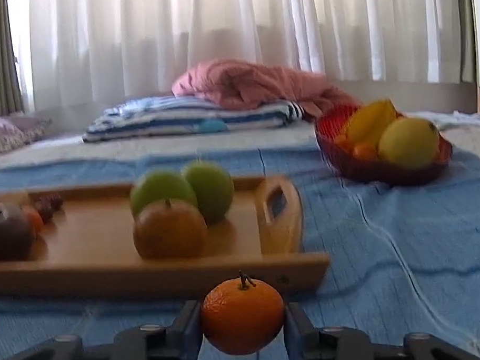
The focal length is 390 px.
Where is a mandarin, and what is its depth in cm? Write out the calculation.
Position in the image: (242, 315)
Opposite edges: (215, 346), (268, 284)
Span in pixels = √((268 - 215)² + (346 - 284)²) = 82 px
Actual span ≈ 2.7 cm
Distance from the camera = focal length × actual span / span in pixels = 390 × 2.7 / 82 = 12.8 cm
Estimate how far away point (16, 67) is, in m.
1.55
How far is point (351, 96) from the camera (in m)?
1.53
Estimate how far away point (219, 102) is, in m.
1.20
